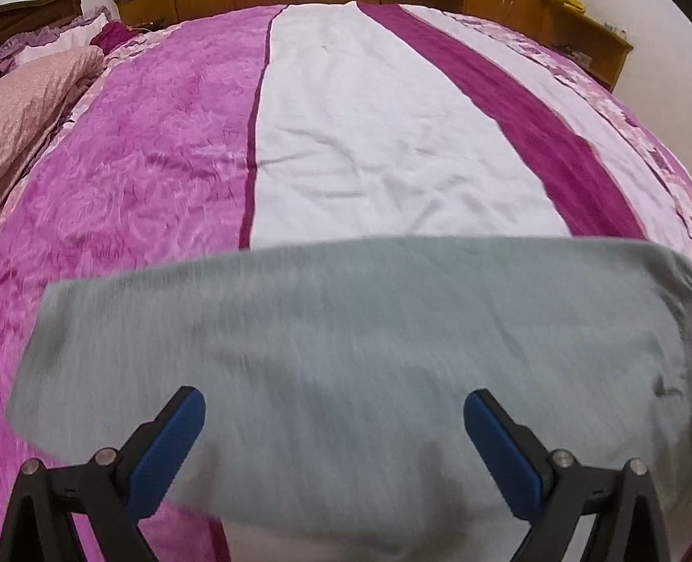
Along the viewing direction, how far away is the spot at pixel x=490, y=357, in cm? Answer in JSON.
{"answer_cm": 17}
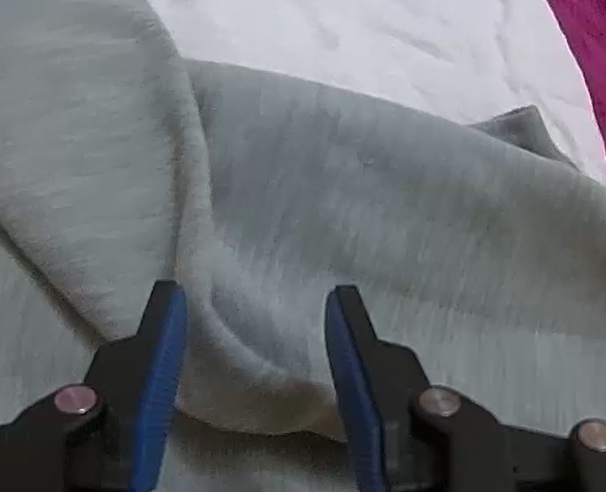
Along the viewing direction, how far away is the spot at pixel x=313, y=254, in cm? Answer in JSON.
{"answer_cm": 18}
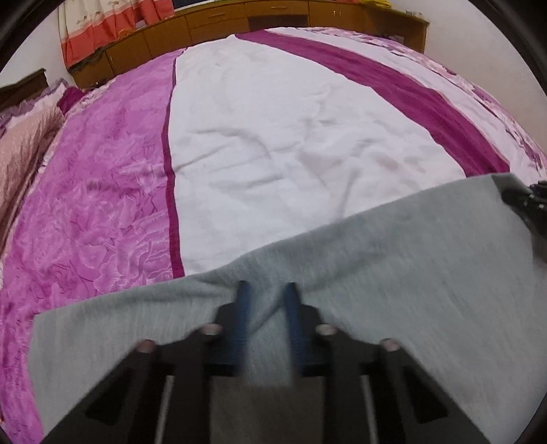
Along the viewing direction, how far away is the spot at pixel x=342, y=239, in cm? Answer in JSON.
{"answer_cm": 12}
